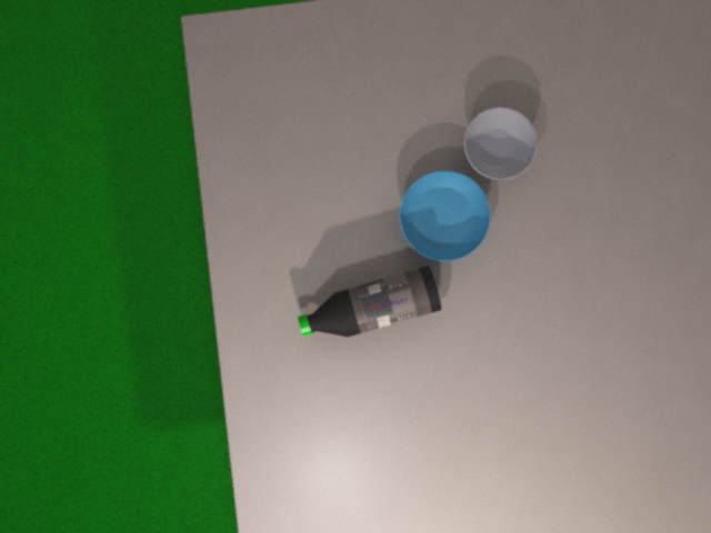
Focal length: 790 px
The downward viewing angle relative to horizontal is 88 degrees.
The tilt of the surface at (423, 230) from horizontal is 1 degree.
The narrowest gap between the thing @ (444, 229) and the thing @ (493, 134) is 1.3 cm.
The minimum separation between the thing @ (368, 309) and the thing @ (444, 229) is 0.9 cm.
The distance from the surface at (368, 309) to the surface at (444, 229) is 16.9 cm.
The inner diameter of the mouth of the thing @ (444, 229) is 12.5 cm.
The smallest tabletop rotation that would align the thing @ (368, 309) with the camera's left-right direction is 16 degrees.
